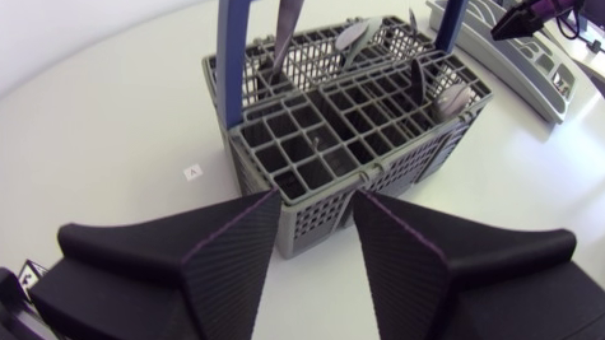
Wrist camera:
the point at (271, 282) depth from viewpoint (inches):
9
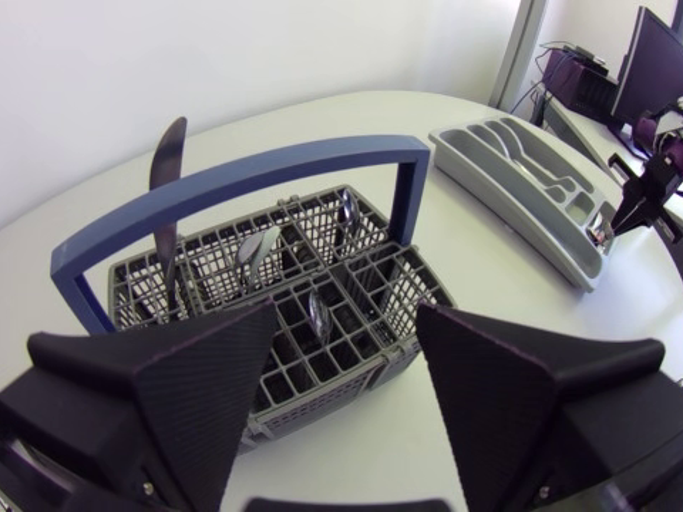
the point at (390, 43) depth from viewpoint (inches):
27
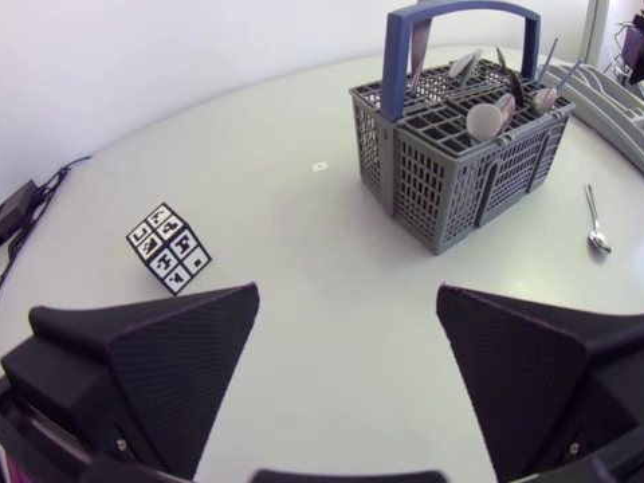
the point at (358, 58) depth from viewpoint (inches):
26
